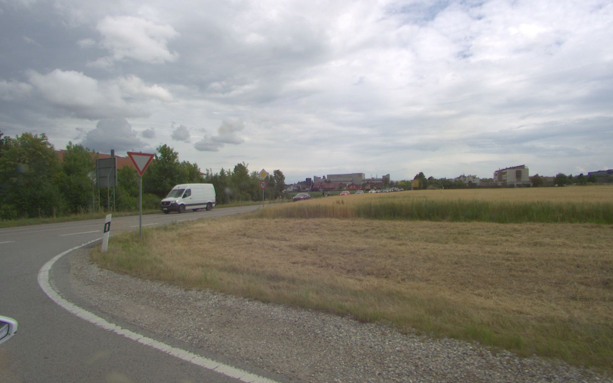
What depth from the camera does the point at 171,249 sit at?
29.4ft

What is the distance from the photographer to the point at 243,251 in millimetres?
8760

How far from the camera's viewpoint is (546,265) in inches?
266

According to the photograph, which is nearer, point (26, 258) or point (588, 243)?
point (26, 258)

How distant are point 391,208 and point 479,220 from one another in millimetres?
4237

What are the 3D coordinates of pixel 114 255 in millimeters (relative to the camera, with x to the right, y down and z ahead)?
(-4556, 1453, 7602)

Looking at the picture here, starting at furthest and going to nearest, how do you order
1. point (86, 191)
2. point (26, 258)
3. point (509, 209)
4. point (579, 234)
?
point (86, 191) > point (509, 209) > point (579, 234) > point (26, 258)

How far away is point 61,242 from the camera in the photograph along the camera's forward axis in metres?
9.95

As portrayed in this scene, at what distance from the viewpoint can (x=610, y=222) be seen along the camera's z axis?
13834 millimetres

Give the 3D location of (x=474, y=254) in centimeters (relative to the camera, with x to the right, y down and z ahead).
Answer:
(433, 155, 836)

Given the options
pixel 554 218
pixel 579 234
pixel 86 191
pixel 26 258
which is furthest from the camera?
pixel 86 191

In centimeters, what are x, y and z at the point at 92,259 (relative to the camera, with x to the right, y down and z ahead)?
(-493, 149, 738)

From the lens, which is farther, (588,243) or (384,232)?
(384,232)

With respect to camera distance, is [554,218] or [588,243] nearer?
[588,243]

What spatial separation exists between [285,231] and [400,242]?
4.44 m

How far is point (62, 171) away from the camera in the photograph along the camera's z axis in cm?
3330

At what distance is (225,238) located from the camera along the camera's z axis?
10863 millimetres

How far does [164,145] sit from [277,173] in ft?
110

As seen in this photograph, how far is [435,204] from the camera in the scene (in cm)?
1670

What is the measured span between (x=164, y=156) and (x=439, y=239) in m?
39.3

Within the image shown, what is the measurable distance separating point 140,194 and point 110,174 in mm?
12573

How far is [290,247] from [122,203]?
3205 cm

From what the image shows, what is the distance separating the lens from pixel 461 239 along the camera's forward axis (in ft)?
34.2
